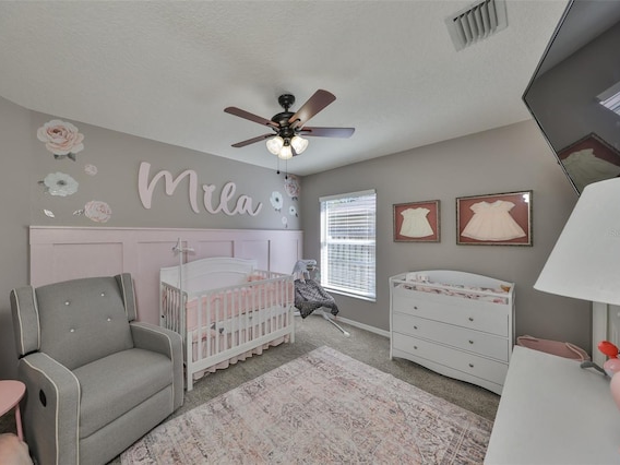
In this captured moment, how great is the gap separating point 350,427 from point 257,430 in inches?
24.4

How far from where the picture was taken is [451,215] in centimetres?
273

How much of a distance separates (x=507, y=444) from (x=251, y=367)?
6.96 ft

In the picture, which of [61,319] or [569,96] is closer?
[569,96]

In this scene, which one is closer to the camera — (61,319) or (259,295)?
(61,319)

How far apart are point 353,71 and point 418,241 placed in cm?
204

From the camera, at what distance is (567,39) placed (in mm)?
1091

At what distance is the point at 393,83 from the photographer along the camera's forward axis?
5.53 feet

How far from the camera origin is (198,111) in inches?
78.2

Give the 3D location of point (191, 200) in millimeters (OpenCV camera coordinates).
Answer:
(-1401, -378, 2857)

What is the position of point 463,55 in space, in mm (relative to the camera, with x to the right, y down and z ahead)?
(852, -995, 1442)

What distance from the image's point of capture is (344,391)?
6.69 feet

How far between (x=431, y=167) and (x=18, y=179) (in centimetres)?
377

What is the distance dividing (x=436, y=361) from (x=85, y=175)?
11.9 ft

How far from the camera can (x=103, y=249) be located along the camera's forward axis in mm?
2236

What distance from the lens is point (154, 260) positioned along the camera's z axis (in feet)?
8.38

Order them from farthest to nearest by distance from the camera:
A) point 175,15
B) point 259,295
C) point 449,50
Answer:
point 259,295 → point 449,50 → point 175,15

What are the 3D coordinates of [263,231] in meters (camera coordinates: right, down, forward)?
(-0.69, -0.01, 3.59)

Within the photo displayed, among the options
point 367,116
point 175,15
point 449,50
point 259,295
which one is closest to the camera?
point 175,15

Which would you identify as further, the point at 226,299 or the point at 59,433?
the point at 226,299

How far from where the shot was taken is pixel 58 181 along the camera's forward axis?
2.05 m

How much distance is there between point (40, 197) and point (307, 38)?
96.1 inches

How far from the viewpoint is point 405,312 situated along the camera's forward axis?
253 cm
